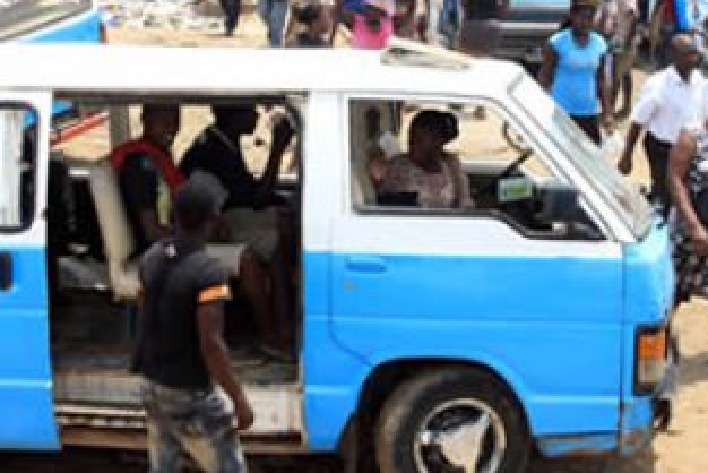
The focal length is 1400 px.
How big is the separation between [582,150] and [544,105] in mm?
269

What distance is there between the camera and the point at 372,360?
5501 millimetres

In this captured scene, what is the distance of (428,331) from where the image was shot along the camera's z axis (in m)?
5.43

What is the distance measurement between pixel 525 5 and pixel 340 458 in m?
9.72

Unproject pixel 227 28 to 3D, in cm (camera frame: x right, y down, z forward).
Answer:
(-154, -254, 1708)

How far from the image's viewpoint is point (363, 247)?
17.7 feet

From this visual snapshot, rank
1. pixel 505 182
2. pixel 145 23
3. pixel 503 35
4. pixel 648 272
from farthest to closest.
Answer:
1. pixel 145 23
2. pixel 503 35
3. pixel 505 182
4. pixel 648 272

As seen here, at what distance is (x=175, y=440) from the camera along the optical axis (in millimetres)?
5063

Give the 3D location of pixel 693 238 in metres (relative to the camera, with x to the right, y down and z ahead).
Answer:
(1.65, 0.01, 6.79)

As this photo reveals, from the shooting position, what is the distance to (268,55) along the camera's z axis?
5887 mm

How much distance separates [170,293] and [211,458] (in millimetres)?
649

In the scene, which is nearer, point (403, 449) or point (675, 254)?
point (403, 449)

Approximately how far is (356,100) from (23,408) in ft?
5.88

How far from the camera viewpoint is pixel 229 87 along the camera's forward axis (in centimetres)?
544

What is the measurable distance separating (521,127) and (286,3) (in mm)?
9586

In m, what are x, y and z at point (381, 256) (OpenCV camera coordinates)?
(0.10, 0.08, 5.39)

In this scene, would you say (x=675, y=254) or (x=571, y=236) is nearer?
(x=571, y=236)

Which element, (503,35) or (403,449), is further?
(503,35)

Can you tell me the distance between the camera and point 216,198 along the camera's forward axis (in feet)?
15.3

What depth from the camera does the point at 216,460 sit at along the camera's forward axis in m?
5.01

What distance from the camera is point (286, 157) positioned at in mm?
7666

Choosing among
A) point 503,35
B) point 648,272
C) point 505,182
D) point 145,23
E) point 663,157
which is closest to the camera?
point 648,272

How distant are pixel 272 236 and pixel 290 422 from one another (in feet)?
3.27
